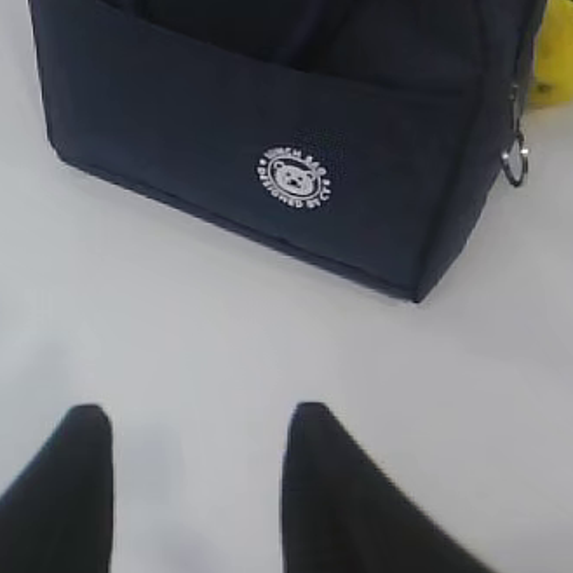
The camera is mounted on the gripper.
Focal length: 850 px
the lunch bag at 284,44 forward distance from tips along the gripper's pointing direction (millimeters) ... 235
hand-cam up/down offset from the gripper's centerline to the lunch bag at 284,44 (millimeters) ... 25 up
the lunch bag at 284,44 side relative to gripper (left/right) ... right
